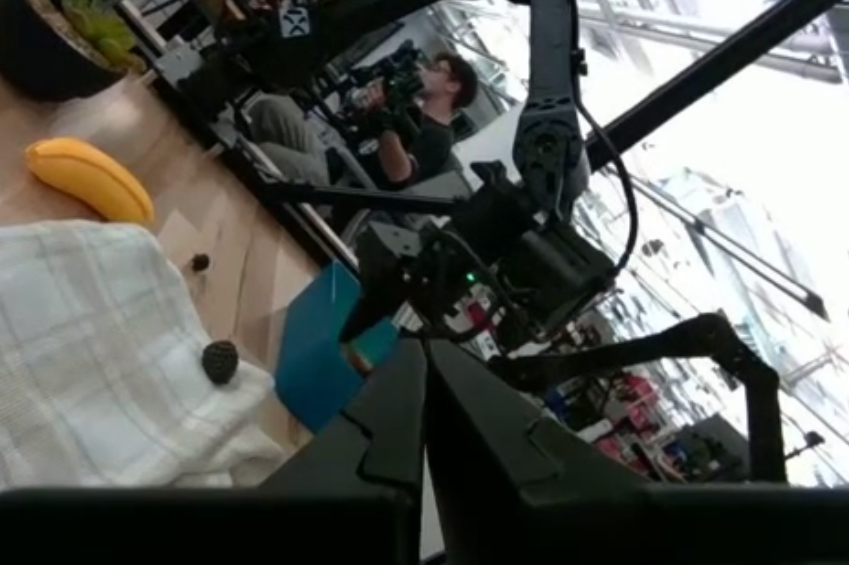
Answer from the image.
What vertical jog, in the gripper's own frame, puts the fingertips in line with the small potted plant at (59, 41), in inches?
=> up: 2.5 inches
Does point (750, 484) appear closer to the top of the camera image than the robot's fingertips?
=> no
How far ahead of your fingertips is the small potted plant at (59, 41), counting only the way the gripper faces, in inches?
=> roughly 13.7 inches
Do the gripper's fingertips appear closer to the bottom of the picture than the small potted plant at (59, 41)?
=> yes
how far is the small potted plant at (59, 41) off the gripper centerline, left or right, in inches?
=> left: 9.3 inches
